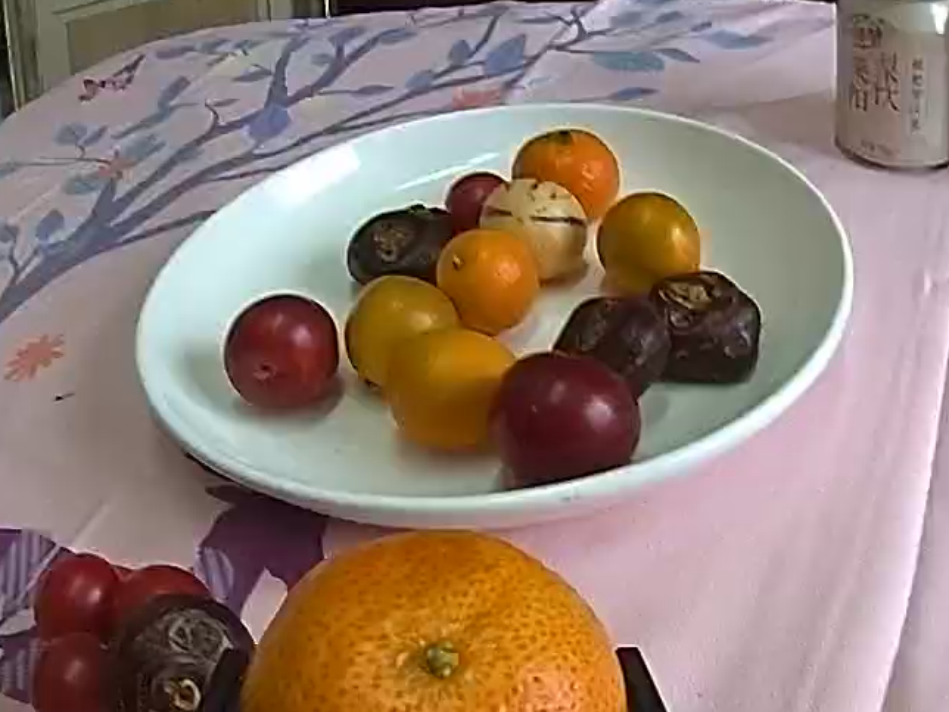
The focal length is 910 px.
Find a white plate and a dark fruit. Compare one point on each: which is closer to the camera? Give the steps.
White plate: at (768, 226), depth ≈ 32.4 cm
Dark fruit: at (563, 413), depth ≈ 23.5 cm
Comparison: 23.5 < 32.4
Closer: dark fruit
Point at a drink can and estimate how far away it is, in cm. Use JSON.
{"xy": [899, 27], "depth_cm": 33.4}
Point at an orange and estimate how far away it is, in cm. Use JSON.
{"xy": [432, 699], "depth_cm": 9.5}
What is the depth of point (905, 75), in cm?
34.7
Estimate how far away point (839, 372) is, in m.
0.287
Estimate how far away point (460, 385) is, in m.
0.263
